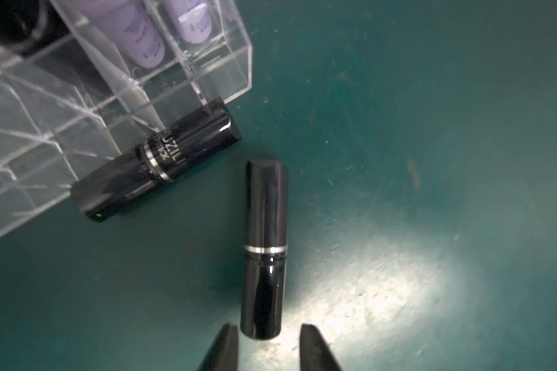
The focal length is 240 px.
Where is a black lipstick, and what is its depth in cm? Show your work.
Pixel: (267, 172)
Opposite edges: (261, 339), (268, 160)
Apparent size = √((268 − 261)² + (339 − 160)²) = 179 px
Physical size ≈ 7.5 cm
Depth = focal length × physical size / apparent size = 240 × 7.5 / 179 = 10.1 cm
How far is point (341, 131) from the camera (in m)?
0.124
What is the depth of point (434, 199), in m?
0.128
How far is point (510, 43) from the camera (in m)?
0.125
